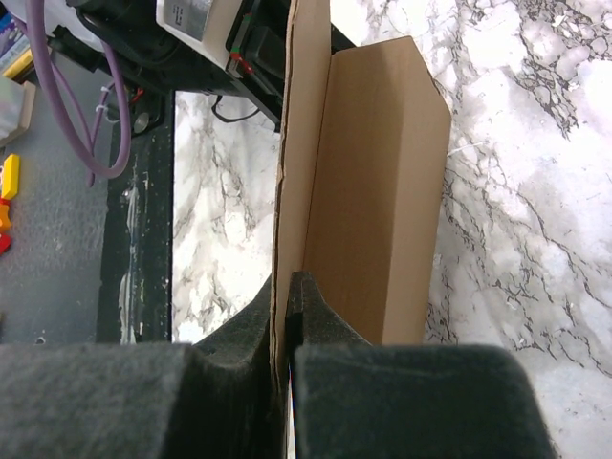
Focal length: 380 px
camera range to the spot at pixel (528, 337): 228mm.
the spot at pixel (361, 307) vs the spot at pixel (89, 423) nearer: The spot at pixel (89, 423).
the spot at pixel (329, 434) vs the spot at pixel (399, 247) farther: The spot at pixel (399, 247).
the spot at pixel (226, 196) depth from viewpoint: 398mm.
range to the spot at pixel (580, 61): 251mm.
